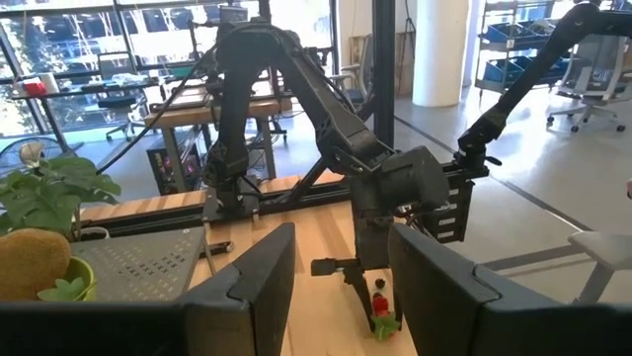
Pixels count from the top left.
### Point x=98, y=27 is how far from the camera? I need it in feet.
11.5 ft

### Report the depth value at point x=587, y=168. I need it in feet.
8.8 ft

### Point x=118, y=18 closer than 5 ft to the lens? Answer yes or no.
no

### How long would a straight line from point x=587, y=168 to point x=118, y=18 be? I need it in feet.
15.9 ft

